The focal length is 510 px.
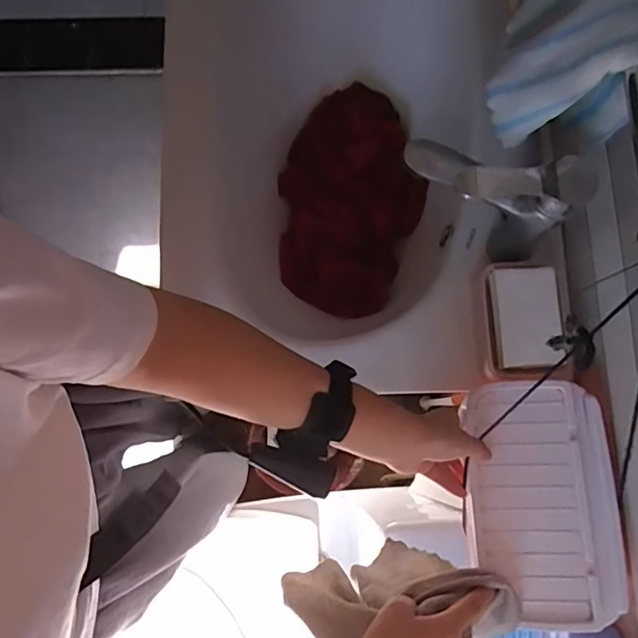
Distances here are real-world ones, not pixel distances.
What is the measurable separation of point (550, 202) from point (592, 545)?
0.32 m

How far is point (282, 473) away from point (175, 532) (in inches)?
11.89

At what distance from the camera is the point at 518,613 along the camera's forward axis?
0.46m

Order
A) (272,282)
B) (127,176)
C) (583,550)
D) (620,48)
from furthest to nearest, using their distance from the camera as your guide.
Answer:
(127,176), (272,282), (583,550), (620,48)

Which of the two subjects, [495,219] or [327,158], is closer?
[495,219]

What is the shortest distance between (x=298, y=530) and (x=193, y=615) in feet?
0.75

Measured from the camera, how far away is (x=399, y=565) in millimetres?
529

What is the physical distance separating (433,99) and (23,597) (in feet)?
2.45

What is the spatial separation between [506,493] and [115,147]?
56.50 inches

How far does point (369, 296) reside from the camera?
69.2 centimetres

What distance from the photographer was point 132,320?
0.933 feet

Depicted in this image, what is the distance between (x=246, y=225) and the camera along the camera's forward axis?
0.76 m

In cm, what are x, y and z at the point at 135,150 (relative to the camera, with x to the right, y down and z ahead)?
(-53.9, -49.3, 149.3)

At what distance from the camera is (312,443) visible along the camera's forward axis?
1.290 ft

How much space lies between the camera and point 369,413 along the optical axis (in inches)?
16.49

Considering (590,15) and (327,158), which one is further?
(327,158)

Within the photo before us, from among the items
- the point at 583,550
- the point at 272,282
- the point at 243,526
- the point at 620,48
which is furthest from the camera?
the point at 243,526

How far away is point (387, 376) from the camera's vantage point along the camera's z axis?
584 millimetres

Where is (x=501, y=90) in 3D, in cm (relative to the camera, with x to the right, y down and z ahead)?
(15.6, -19.6, 43.6)

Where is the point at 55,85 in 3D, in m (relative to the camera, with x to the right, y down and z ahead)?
(-0.806, -0.716, 1.559)

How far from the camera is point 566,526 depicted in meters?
0.48

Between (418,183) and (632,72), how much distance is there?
35.9 cm

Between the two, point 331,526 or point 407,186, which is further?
point 331,526
